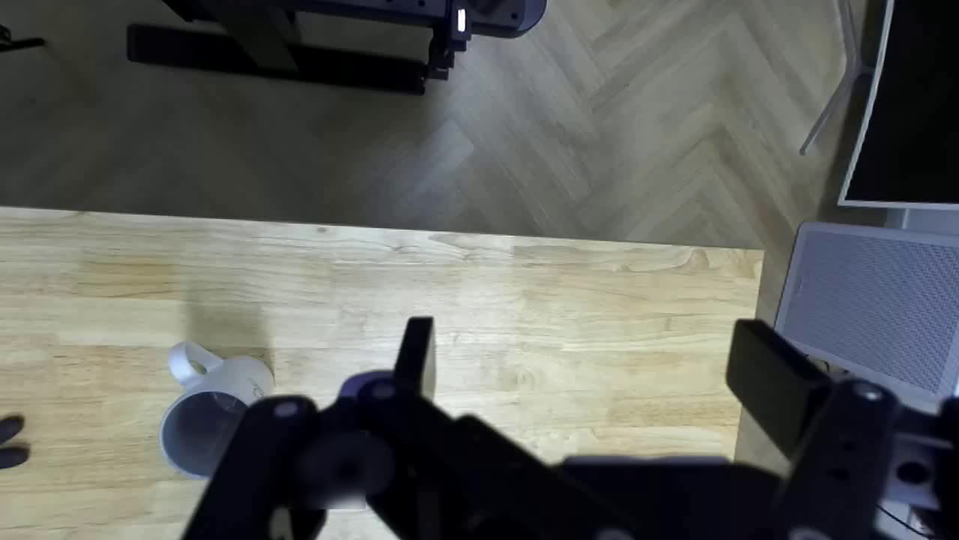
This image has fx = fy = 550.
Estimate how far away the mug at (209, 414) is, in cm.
50.9
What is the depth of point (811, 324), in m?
1.454
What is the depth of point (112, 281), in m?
0.565
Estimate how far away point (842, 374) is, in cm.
162.0
